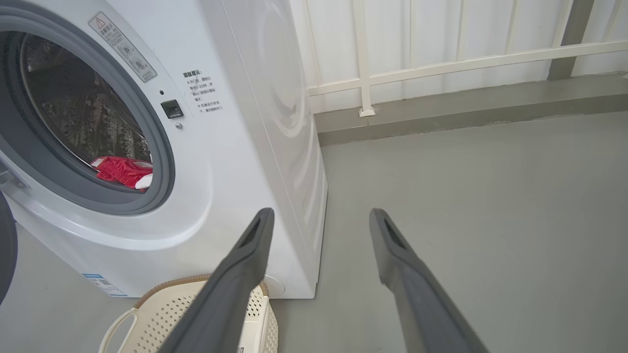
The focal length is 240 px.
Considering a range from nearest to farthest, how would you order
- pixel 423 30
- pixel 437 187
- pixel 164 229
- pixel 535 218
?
1. pixel 164 229
2. pixel 535 218
3. pixel 437 187
4. pixel 423 30

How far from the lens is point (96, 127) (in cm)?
64.8

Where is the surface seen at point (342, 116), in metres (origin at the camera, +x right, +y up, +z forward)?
(0.149, 0.420, 1.255)

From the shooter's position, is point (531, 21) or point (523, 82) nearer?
point (531, 21)

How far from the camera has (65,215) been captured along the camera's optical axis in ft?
1.597

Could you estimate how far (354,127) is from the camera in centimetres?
114.0

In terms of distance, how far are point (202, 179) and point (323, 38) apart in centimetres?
97.3

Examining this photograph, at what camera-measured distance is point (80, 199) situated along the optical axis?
1.490 ft

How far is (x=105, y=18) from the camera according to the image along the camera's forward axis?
254 millimetres

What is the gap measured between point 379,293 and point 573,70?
140.3cm

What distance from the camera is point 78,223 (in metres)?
0.496

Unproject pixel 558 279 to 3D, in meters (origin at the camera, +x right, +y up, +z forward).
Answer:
(0.531, -0.178, 0.496)

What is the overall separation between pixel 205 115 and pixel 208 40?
8.4 centimetres

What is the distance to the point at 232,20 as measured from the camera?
28.3cm

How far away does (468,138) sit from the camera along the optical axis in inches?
39.57

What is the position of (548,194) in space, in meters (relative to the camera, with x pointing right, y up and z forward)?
(0.689, 0.008, 0.677)

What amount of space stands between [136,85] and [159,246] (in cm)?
32.3

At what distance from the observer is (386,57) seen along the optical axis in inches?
42.04

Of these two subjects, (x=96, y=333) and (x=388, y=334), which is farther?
(x=96, y=333)

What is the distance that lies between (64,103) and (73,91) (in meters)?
0.047

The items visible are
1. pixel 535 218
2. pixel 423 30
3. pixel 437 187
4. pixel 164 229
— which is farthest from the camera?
pixel 423 30

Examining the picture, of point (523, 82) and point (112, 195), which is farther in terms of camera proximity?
point (523, 82)

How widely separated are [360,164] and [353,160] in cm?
5.1
